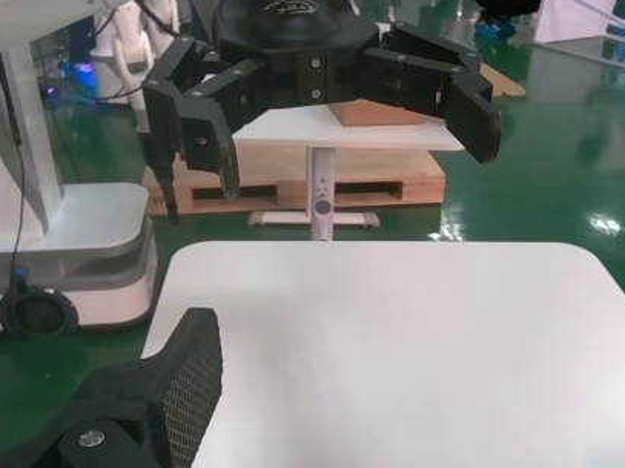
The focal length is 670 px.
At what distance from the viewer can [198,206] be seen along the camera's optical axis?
7.571 ft

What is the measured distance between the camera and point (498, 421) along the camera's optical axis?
0.584 meters

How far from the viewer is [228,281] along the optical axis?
2.632 ft

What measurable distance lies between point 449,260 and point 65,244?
3.345ft

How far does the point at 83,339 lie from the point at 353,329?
4.039 ft

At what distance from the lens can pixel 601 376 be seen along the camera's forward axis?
2.042 feet

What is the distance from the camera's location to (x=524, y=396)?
609mm

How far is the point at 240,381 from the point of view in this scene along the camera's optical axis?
2.147 feet

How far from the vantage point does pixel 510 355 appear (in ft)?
2.165

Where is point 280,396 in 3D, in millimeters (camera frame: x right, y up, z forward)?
(-30, -155, 634)

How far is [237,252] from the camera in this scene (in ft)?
2.827

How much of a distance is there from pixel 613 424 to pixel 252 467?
0.324m

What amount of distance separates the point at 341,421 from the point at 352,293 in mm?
199

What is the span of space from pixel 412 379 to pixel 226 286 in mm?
261

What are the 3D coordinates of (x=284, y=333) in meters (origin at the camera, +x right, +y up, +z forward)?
(-0.028, -0.106, 0.714)

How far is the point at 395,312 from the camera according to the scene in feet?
2.408

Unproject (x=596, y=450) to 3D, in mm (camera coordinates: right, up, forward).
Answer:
(247, -188, 545)
